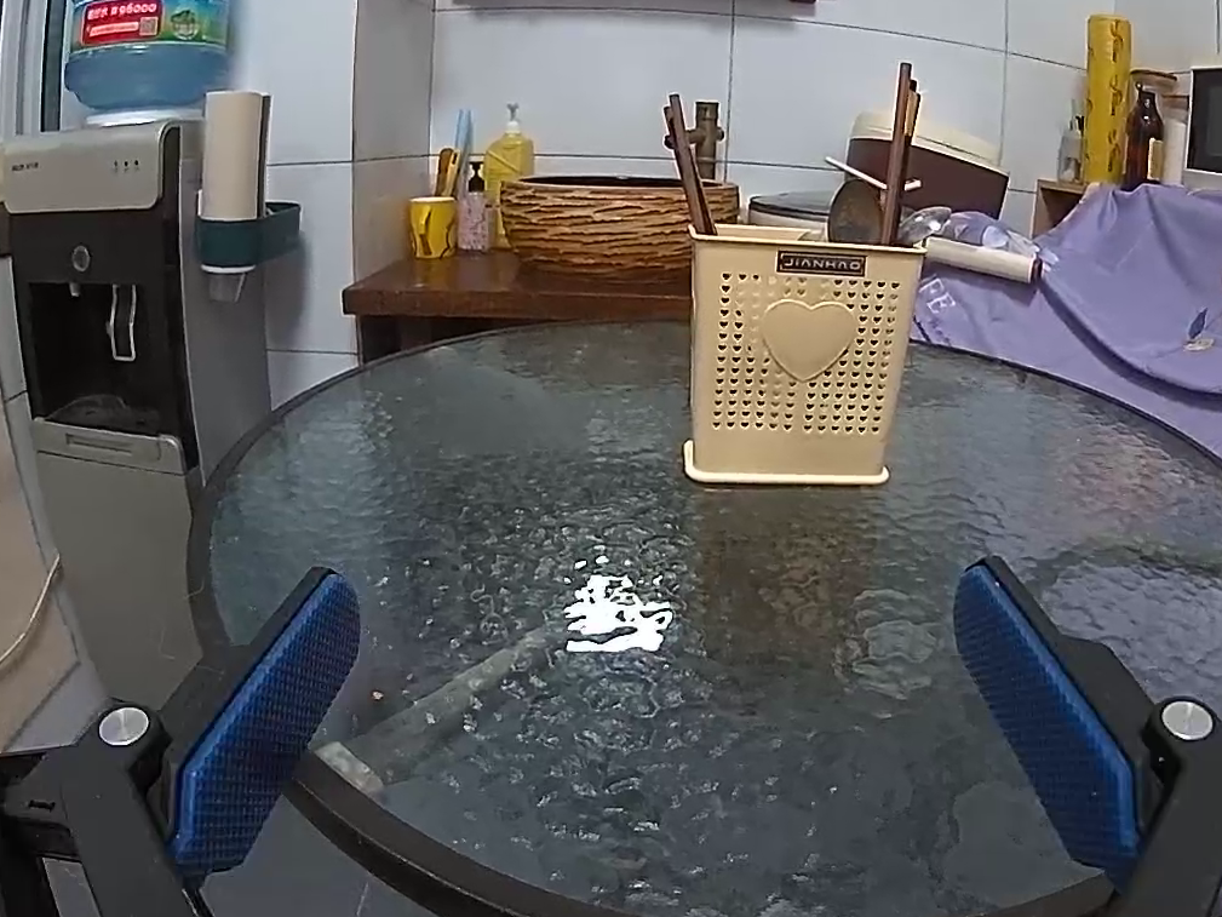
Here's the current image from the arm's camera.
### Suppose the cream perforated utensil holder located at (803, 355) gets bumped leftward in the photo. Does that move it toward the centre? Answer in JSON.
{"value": "yes"}

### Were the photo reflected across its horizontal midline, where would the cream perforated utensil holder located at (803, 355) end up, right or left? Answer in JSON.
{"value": "right"}

